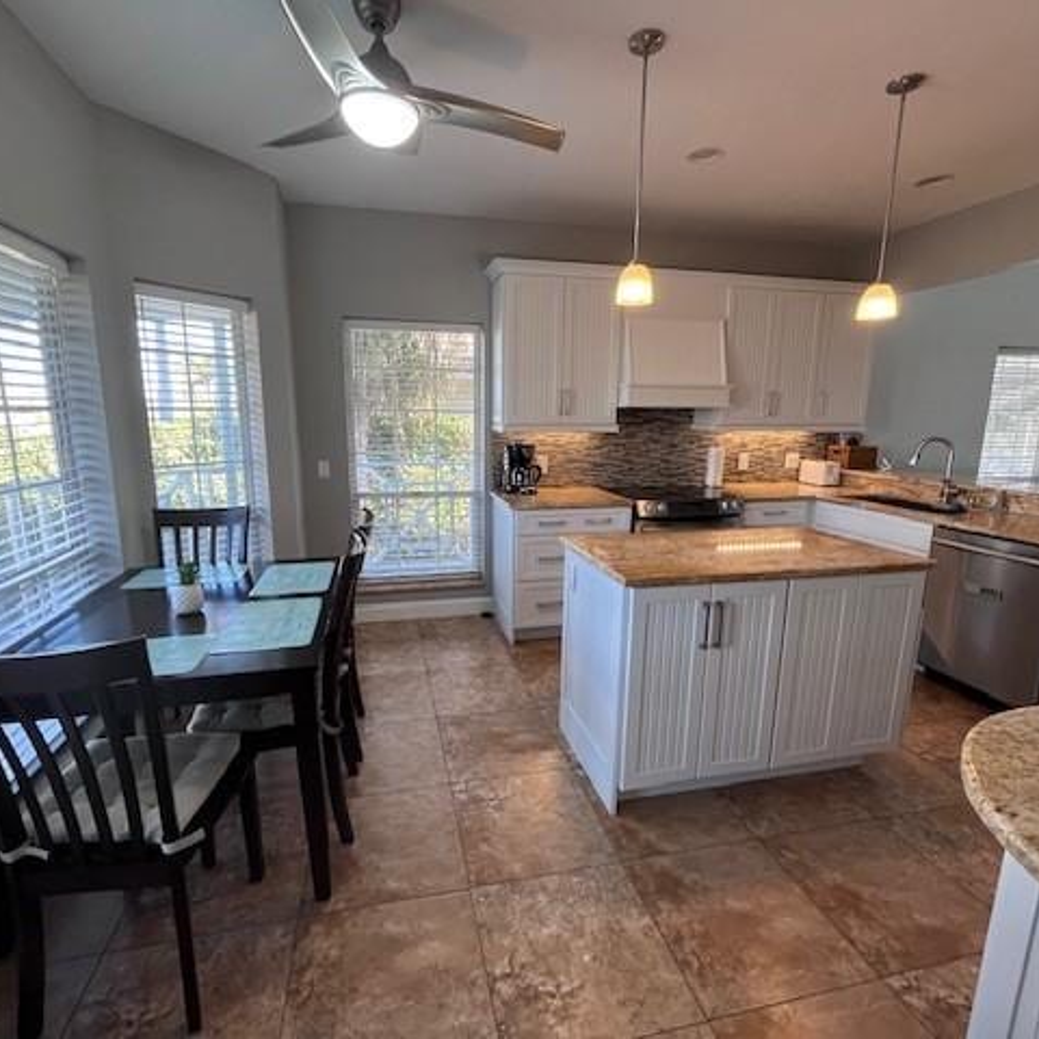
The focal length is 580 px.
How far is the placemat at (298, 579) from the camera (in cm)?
244.1
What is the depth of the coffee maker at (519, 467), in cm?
390.8
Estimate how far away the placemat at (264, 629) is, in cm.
191.6
